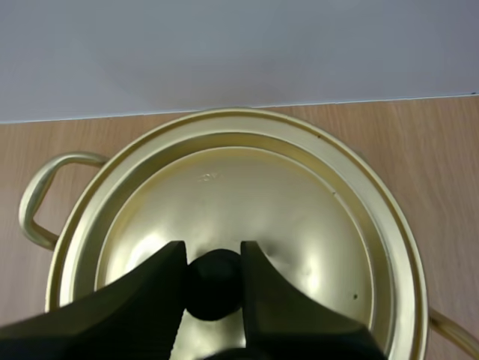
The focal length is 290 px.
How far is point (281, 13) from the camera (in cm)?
14.1
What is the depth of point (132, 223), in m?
0.151
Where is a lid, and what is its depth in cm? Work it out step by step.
Pixel: (315, 200)
Edges: (80, 198), (416, 247)
Size in pixels = √((416 - 80)² + (247 - 198)²) = 340 px
Physical size ≈ 16.1 cm
Distance from the camera = focal length × physical size / size in pixels = 290 × 16.1 / 340 = 13.7 cm
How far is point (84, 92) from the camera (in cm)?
21.2
